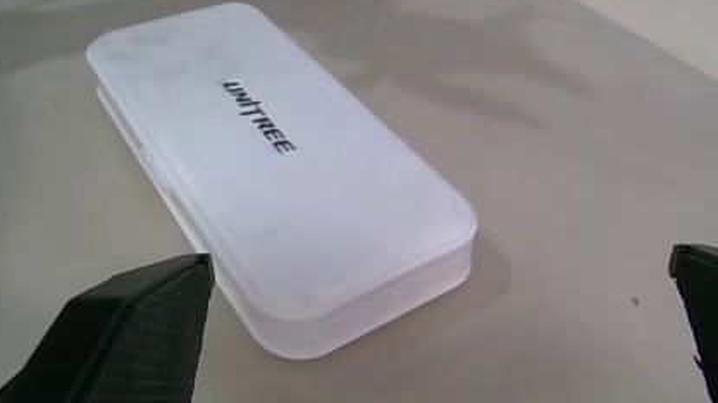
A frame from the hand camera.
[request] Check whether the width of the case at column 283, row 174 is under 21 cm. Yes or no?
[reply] yes
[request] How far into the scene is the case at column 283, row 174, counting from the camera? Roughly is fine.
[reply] roughly 25 cm
